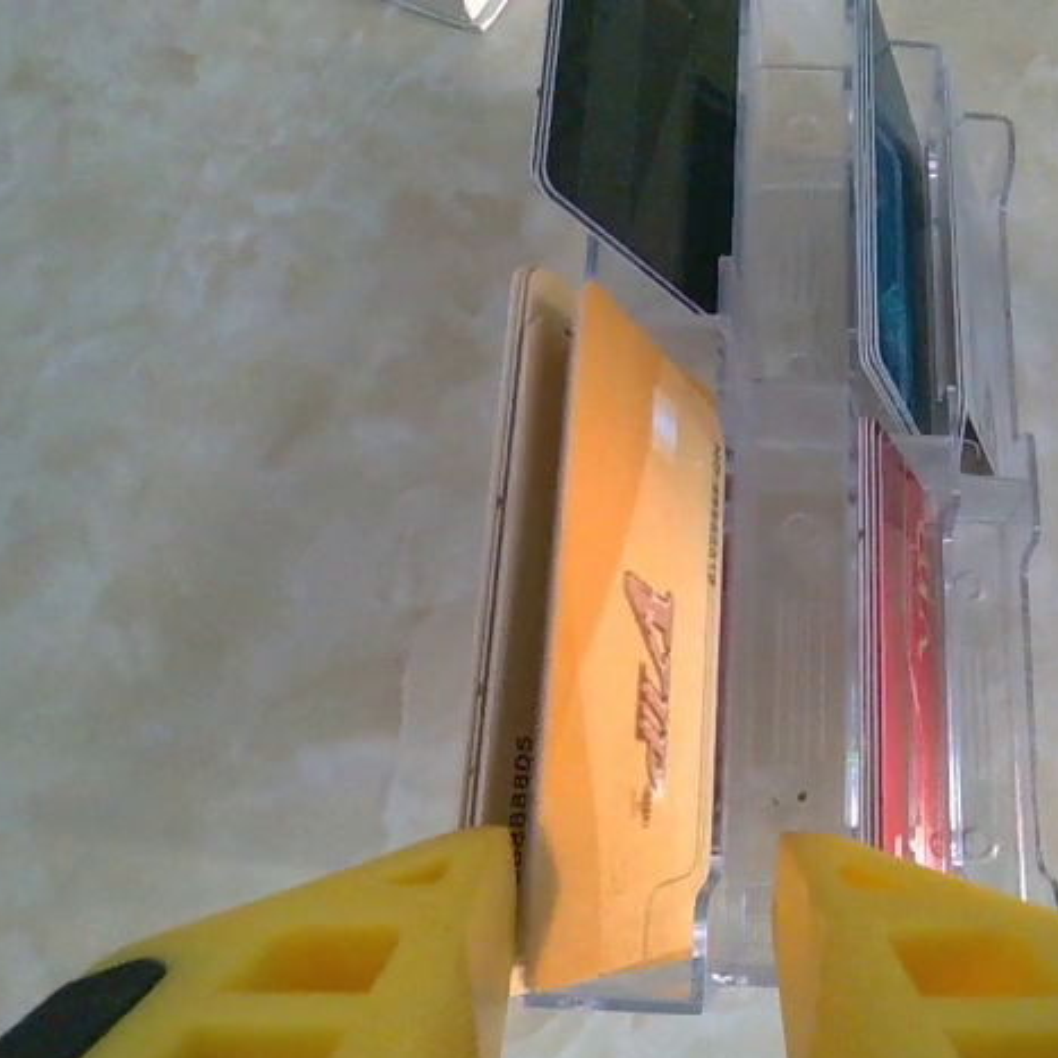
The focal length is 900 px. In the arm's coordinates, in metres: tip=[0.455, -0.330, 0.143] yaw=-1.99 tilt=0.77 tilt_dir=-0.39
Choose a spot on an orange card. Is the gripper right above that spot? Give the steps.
Orange card: pixel (619, 705)
Where the gripper would land: (648, 870)
Offset right in the picture ~ -0.004 m
Offset up in the picture ~ 0.020 m
Picture right, in the arm's axes = (cos(yaw), sin(yaw)) = (cos(-1.99), sin(-1.99)) = (-0.407, -0.913)
Picture up, in the arm's axes = (-sin(yaw), cos(yaw)) = (0.913, -0.407)
Move = offset right * picture right + offset up * picture up = -0.004 * (-0.407, -0.913) + 0.020 * (0.913, -0.407) = (0.020, -0.004) m
New position = tip + move = (0.455, -0.330) + (0.020, -0.004) = (0.475, -0.334) m
Distance to move = sqrt(0.020**2 + (-0.004)**2) = 0.02040 m
Lined up (within 0.02 m)? 0.02040 >= 0.02, so no
